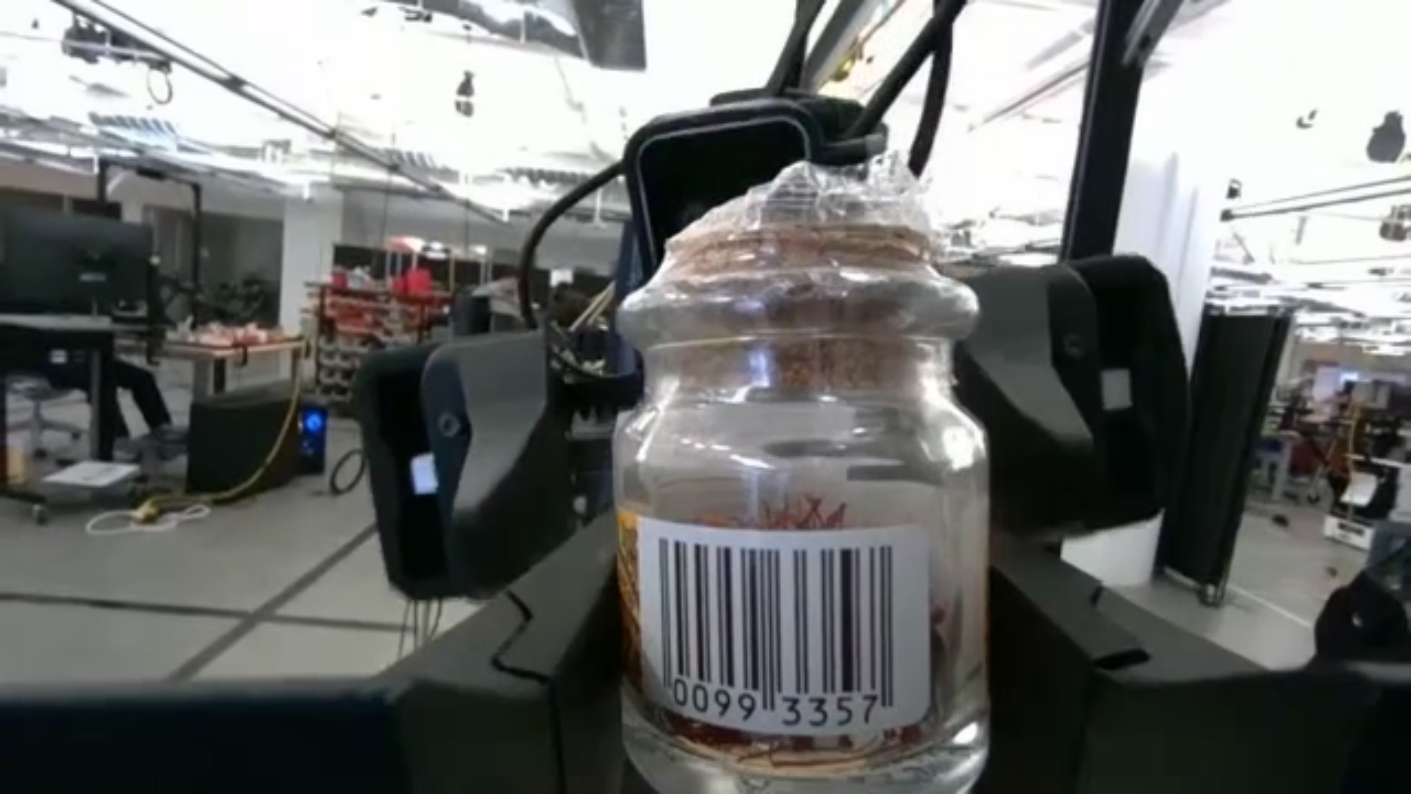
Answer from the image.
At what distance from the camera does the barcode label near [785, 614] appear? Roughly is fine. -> It's 3 inches away.
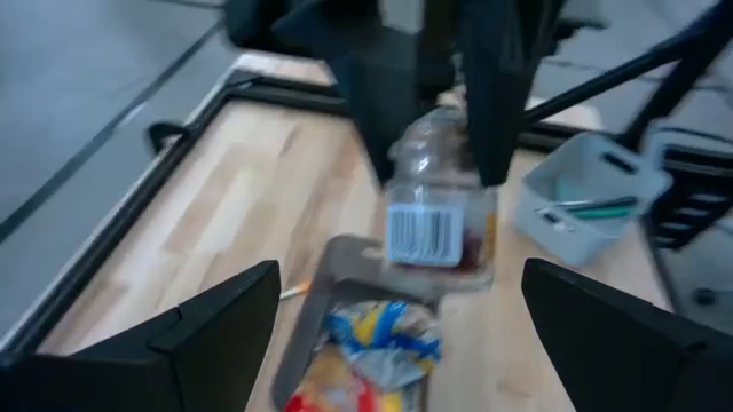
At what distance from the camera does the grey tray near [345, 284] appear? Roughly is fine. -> It's 18 inches away.
